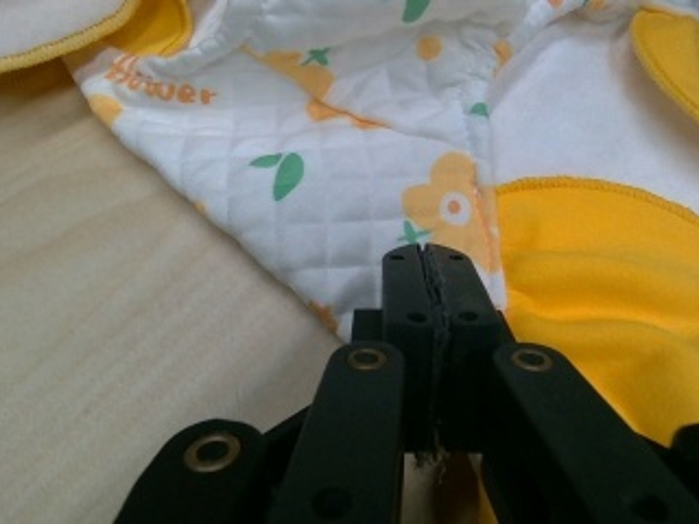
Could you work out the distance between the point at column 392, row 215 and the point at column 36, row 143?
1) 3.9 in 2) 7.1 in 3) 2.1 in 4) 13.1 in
1
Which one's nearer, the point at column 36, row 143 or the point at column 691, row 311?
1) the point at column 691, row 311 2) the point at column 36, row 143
1
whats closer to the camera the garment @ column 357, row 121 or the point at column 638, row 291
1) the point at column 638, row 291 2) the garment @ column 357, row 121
1
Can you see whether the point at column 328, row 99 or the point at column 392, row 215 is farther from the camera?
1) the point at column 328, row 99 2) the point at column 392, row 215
1
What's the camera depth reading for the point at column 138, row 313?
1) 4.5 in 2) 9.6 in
1
